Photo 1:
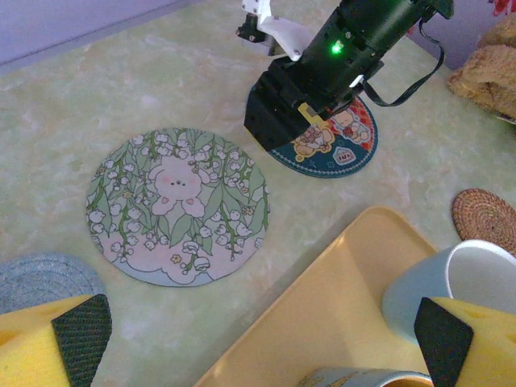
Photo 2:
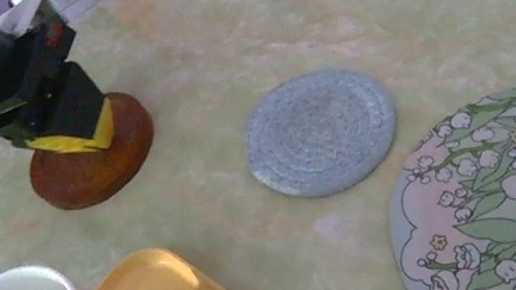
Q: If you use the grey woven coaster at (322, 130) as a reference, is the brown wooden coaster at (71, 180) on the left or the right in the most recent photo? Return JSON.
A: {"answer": "left"}
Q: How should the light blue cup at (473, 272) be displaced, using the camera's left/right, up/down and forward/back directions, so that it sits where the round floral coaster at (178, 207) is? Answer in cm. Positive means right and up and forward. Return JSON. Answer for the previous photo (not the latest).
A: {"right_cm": -26.7, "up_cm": 5.4, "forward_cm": 4.5}
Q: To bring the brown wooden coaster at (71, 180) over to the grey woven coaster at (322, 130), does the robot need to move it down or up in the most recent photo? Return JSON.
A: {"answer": "up"}
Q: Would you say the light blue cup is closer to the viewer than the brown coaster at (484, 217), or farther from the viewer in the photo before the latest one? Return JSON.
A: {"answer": "closer"}
